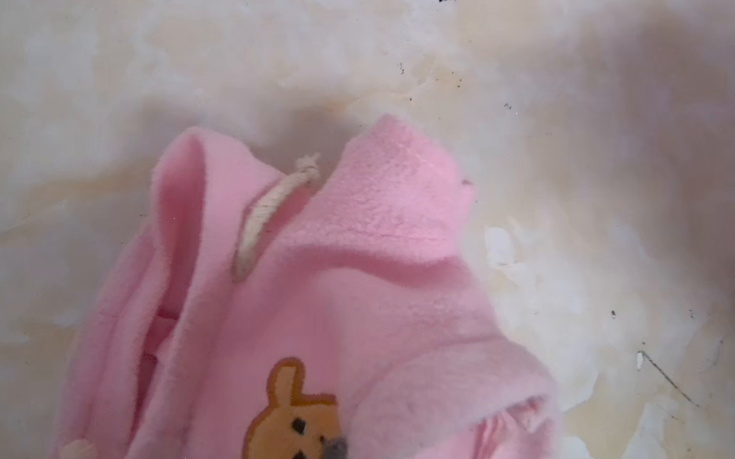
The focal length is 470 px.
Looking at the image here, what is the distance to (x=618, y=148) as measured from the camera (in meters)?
0.234

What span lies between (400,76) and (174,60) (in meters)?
0.098

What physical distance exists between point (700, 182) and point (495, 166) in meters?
0.113

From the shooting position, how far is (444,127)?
0.700 ft

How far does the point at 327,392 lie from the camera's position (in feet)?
0.357

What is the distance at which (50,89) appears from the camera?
0.176 metres

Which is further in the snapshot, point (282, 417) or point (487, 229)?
point (487, 229)

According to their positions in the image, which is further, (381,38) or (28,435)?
(381,38)

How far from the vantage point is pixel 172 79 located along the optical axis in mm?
188

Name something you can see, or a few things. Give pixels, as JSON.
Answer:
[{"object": "pink shirt", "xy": [313, 308]}]

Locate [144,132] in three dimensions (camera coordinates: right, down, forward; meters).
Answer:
(-0.089, -0.037, 0.182)

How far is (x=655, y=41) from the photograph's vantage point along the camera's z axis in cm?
25.3

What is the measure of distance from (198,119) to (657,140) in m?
0.222

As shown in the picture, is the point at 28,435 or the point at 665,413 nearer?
the point at 28,435

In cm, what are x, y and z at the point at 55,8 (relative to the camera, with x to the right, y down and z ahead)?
(-12.7, -8.4, 18.1)

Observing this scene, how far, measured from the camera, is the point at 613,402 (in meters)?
0.209

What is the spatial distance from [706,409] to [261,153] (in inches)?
8.71

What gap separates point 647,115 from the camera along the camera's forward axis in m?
0.242
